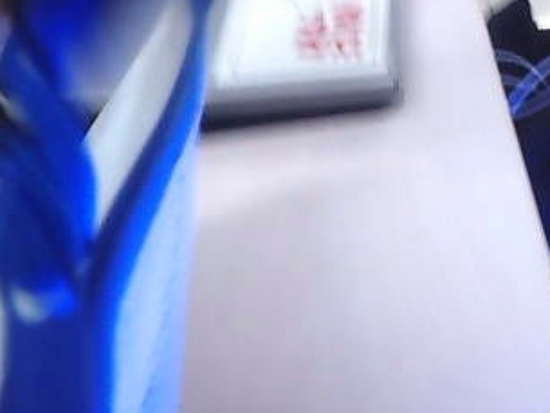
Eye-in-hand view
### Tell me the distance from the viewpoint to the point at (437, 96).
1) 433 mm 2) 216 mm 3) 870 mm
1) 433 mm

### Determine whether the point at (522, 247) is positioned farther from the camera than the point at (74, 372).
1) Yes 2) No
1) Yes

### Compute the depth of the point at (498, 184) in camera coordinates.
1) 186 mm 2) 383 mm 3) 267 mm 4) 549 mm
2) 383 mm

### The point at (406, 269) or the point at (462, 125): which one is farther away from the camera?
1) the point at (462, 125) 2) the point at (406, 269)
1) the point at (462, 125)

